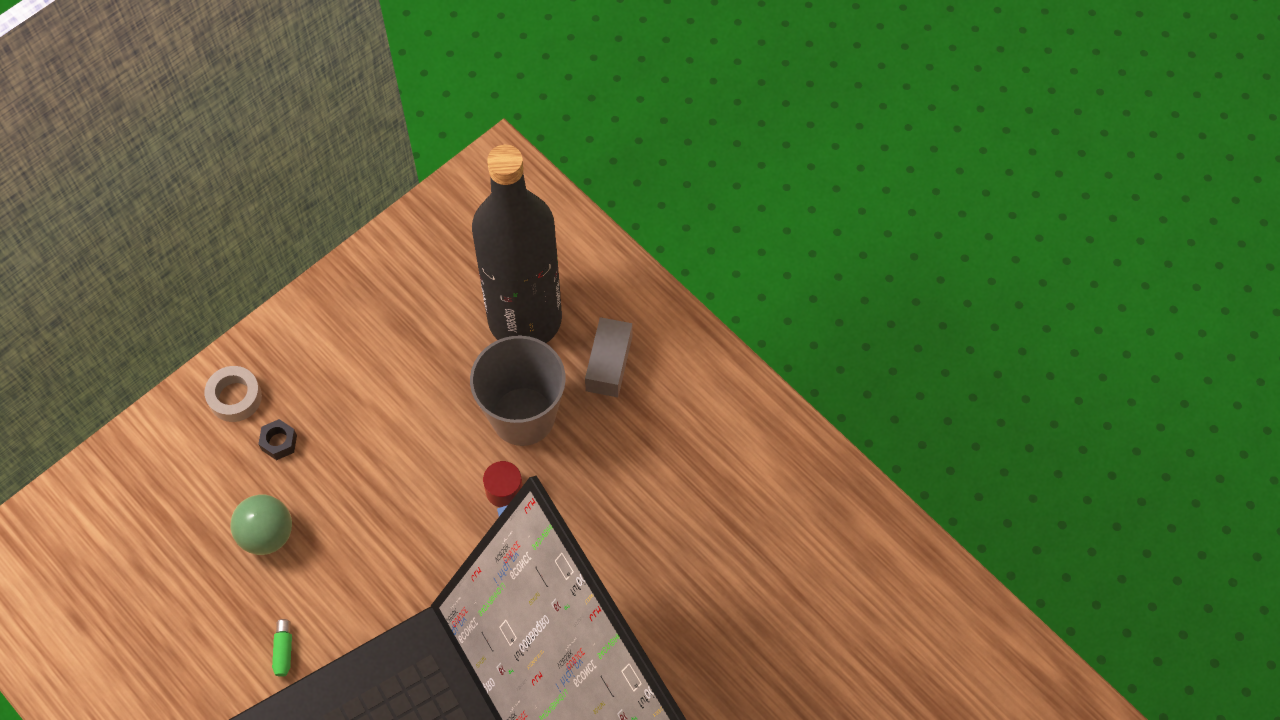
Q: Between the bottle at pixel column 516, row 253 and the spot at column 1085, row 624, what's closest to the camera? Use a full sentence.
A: Of the bottle at pixel column 516, row 253 and the spot at column 1085, row 624, the one in front from the camera's view is the bottle at pixel column 516, row 253.
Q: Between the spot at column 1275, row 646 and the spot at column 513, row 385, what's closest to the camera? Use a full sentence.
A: Of the spot at column 1275, row 646 and the spot at column 513, row 385, the one in front from the camera's view is the spot at column 513, row 385.
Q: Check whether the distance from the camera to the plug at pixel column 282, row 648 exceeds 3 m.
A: Nope
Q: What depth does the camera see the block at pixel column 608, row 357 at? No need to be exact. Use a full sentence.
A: Seen from the camera, the block at pixel column 608, row 357 lies at a depth of 1.7 m.
